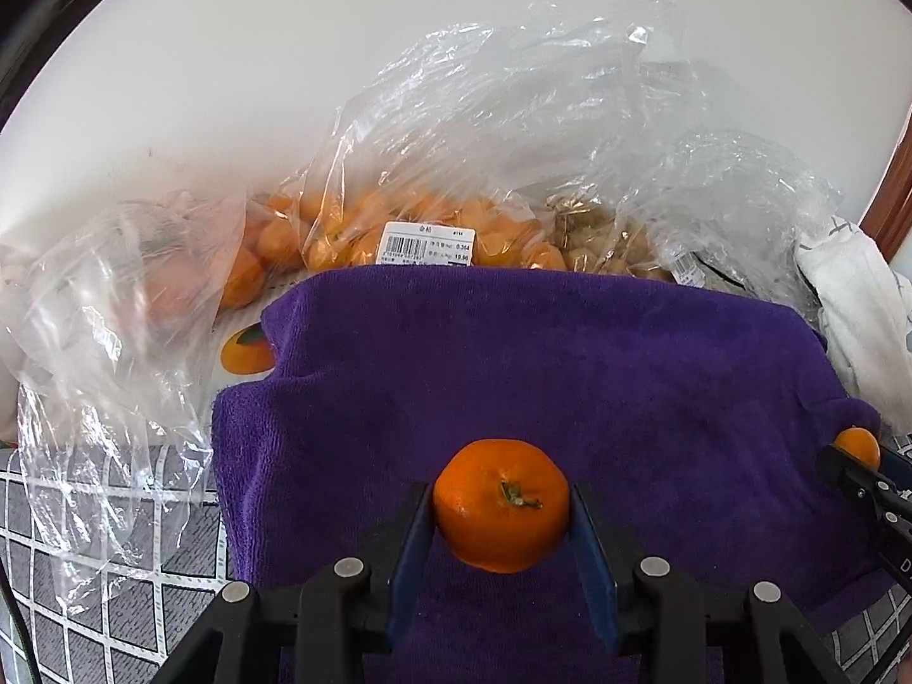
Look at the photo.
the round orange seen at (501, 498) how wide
Around 37 mm.
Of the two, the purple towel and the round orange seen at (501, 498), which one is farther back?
The purple towel.
